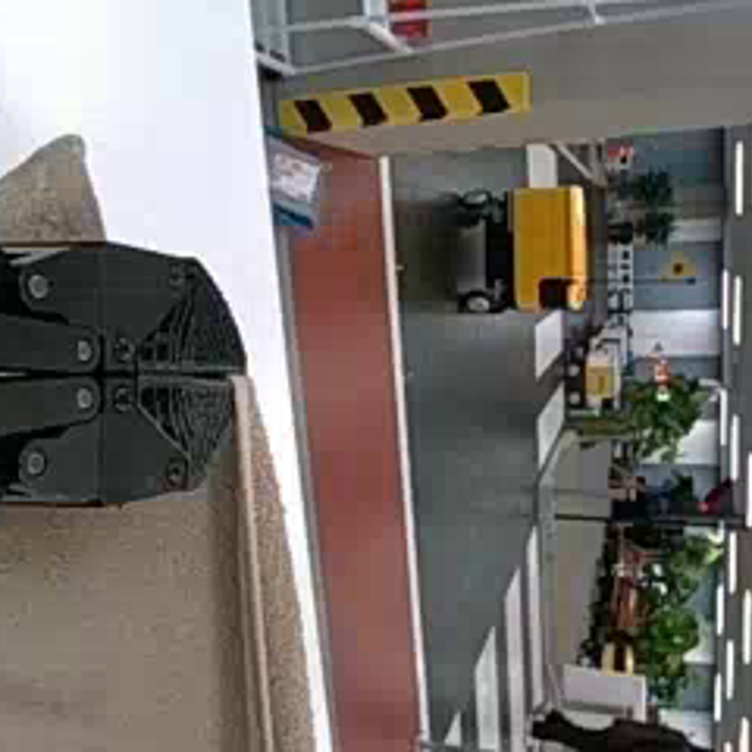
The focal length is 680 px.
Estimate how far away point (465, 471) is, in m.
4.307
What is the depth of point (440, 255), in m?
3.845
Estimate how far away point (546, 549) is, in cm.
691.1
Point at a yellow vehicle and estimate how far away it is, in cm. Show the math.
Pixel: (531, 277)
Edges: (523, 189), (523, 308)
Apparent size = 308 - 189 = 119 px
Physical size ~ 70.3 cm
Distance = focal length * physical size / apparent size = 680 * 70.3 / 119 = 401.7 cm
